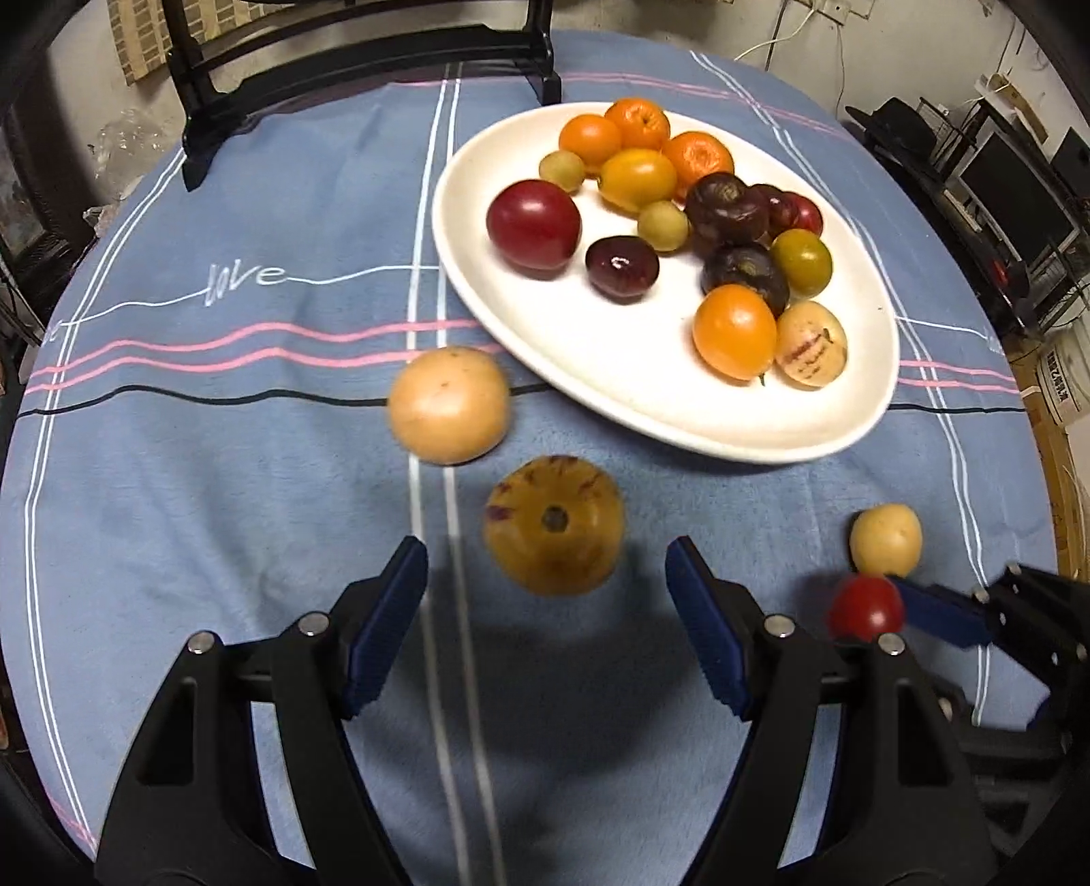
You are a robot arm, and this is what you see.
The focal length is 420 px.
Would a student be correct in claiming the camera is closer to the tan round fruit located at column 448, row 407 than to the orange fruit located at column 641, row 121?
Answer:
yes
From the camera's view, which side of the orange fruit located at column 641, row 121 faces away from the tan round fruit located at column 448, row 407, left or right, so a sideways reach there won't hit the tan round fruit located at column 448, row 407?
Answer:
right
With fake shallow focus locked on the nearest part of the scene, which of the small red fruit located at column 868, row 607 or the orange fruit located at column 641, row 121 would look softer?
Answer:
the orange fruit
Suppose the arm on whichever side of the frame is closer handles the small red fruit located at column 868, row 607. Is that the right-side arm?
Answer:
yes
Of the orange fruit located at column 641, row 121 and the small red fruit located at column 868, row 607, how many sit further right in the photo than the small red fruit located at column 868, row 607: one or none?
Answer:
none
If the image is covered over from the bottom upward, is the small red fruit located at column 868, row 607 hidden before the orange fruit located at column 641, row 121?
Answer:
yes
